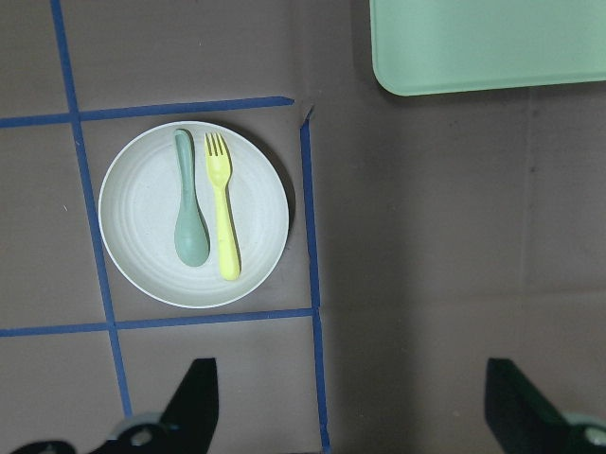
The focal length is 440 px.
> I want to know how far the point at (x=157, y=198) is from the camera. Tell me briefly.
Depth: 48.0 centimetres.
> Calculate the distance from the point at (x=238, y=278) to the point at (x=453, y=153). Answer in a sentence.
The distance is about 27.5 centimetres.
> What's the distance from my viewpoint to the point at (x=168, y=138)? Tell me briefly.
About 45.7 centimetres.
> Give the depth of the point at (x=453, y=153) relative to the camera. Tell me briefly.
47.2 centimetres, roughly.
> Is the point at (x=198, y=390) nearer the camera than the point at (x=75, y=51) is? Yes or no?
yes
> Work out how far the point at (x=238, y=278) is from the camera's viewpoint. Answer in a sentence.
It's 50.0 centimetres away.
